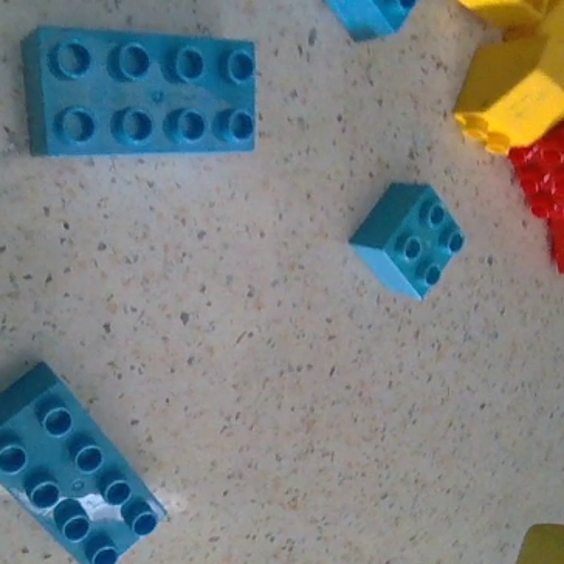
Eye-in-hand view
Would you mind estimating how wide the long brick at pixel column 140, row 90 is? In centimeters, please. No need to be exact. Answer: 3 centimeters
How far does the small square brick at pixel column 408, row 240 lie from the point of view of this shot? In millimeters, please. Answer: 217 millimeters
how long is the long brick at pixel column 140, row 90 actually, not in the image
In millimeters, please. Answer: 66 millimeters
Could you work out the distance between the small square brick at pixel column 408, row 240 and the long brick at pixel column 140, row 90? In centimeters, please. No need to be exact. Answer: 11 centimeters
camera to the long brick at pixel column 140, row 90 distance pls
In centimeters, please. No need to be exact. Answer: 16 centimeters
